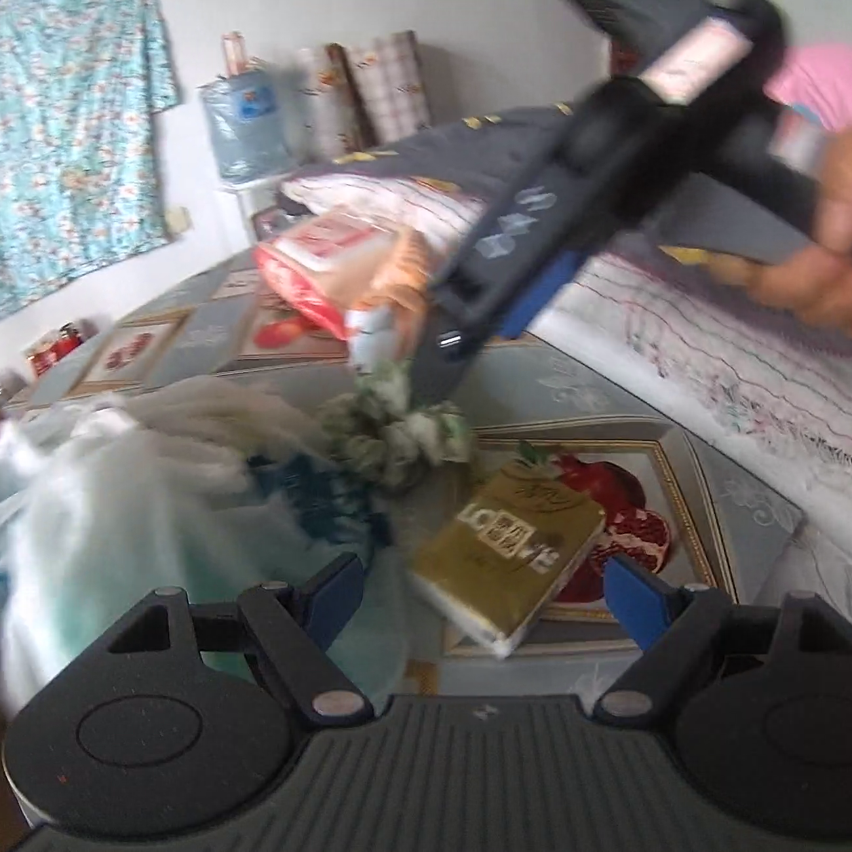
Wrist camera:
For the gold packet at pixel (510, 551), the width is 5 cm.
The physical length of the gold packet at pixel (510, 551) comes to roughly 8 cm.
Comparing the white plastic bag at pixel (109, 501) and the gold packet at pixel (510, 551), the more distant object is the gold packet.
